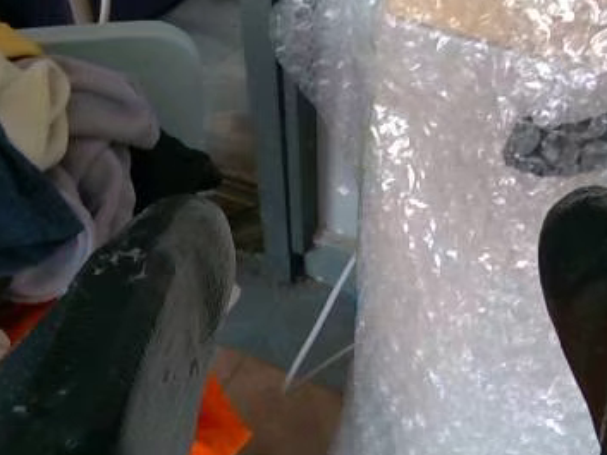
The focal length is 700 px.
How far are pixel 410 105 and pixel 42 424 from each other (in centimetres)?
18.1

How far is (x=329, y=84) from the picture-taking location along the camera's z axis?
10.62 inches

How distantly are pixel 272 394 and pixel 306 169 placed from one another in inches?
12.05

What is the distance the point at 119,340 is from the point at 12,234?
21.2 cm

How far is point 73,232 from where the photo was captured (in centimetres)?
28.0

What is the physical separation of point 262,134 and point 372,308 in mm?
647

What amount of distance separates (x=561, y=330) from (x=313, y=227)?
904mm

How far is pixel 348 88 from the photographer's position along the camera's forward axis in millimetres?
262

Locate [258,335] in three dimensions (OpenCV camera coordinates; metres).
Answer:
(-0.062, 0.153, 1.006)

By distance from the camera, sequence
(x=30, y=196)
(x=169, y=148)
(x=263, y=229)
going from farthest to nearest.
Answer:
(x=263, y=229), (x=169, y=148), (x=30, y=196)

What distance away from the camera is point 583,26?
0.177 metres

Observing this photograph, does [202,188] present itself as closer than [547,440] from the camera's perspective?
No

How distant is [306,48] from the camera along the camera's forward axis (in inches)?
10.34

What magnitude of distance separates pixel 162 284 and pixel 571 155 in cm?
15.2

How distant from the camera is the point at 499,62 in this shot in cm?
19.5

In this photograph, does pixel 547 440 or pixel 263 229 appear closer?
pixel 547 440

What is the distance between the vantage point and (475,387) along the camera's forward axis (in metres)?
0.245

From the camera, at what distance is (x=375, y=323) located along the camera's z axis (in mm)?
279

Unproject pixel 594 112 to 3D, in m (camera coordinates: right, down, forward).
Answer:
(0.080, -0.032, 0.184)

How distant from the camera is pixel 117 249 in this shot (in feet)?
0.258

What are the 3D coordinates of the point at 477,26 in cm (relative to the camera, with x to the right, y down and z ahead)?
(5.0, -5.8, 19.4)

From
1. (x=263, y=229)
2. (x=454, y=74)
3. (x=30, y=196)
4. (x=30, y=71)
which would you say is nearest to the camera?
(x=454, y=74)

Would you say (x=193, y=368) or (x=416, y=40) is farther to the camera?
(x=416, y=40)
